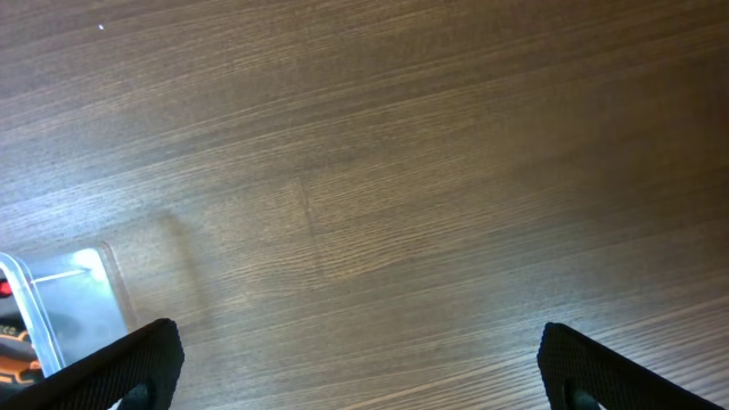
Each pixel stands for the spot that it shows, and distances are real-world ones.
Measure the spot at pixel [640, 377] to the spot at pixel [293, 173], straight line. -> About 30 cm.
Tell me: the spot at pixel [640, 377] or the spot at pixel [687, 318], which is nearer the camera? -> The spot at pixel [640, 377] is closest.
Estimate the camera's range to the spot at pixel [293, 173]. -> It's about 34 cm away.
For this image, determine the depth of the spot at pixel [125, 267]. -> About 34 cm from the camera.
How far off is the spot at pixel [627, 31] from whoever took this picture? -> Looks like 33 cm.
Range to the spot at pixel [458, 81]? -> 33 cm, roughly.
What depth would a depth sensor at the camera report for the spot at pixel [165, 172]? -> Roughly 33 cm.
